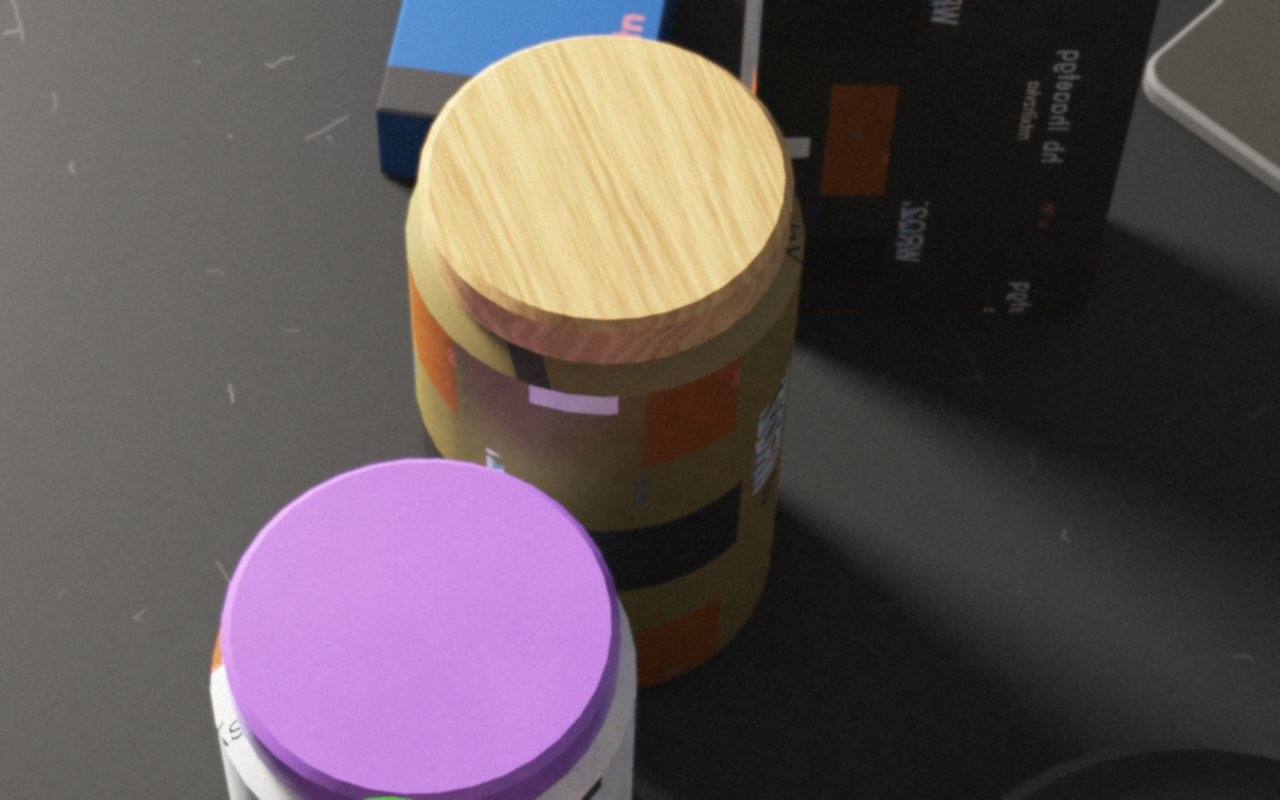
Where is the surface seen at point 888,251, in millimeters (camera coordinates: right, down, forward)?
(63, -38, 791)

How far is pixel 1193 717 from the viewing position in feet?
2.460

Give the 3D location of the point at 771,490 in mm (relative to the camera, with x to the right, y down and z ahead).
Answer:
(30, 21, 719)

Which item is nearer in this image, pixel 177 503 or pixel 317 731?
pixel 317 731

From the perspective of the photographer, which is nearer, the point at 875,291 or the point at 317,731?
the point at 317,731

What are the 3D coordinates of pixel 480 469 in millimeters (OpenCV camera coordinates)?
(-33, 14, 651)

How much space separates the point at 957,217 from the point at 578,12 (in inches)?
4.84

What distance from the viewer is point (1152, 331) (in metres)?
0.812

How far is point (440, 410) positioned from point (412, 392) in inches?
4.76

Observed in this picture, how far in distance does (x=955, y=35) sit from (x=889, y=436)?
118mm

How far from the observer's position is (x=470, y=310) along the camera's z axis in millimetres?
639

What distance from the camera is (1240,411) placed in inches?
31.46

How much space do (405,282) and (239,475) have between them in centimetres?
7.2

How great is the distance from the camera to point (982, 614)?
2.507 feet

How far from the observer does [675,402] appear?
64.5cm

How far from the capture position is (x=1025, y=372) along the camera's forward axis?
2.639 ft

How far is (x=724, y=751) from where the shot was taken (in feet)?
2.434

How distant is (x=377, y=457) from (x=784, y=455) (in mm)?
102

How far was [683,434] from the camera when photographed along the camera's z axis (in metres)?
0.657

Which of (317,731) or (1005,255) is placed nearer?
(317,731)

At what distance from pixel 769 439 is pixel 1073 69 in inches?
4.71
